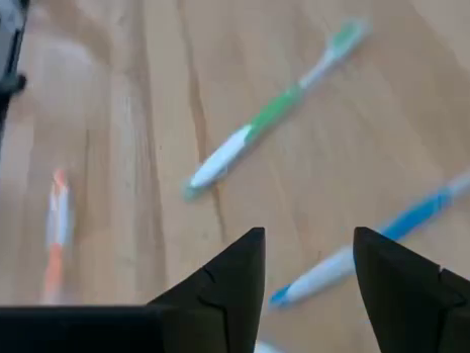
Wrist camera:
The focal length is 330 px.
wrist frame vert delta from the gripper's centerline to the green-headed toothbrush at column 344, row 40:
7.0 cm up
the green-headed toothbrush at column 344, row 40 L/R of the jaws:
right
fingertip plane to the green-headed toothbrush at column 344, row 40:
17.1 cm
